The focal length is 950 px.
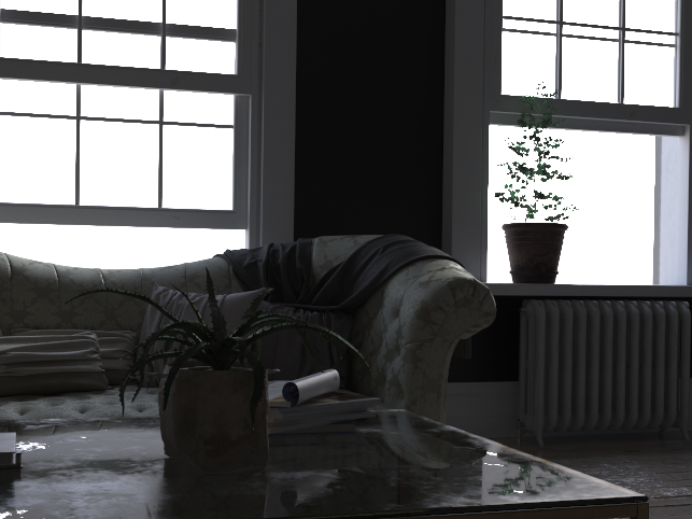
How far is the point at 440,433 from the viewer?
2.30 m

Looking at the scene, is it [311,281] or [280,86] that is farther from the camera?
[280,86]

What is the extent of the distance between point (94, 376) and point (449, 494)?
248 centimetres

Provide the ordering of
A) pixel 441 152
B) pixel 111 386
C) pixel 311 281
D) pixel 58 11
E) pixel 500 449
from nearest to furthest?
pixel 500 449 → pixel 111 386 → pixel 311 281 → pixel 58 11 → pixel 441 152

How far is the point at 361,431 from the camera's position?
2303 millimetres

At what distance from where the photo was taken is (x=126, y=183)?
495 cm

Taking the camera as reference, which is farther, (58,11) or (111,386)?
(58,11)

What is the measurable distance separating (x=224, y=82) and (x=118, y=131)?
614mm

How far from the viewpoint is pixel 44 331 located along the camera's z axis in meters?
4.06

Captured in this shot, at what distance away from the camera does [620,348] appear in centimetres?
553

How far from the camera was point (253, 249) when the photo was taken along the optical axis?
4.62 meters

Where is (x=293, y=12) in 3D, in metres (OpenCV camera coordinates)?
(-0.28, -1.33, 5.15)

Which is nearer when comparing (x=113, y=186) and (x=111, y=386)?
(x=111, y=386)

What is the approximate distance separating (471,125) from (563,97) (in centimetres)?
66

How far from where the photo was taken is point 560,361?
5489 millimetres

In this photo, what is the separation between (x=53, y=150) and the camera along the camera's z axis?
484 centimetres

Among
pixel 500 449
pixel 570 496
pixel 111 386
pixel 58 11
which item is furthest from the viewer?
pixel 58 11

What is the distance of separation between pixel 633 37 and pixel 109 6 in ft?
10.3

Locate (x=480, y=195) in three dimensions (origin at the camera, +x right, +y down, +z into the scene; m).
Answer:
(0.77, -0.36, 5.51)

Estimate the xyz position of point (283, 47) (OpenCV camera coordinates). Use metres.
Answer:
(-0.34, -1.13, 5.13)

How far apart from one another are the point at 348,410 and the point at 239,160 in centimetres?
304

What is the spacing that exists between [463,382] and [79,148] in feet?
8.34

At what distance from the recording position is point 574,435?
5.79 metres
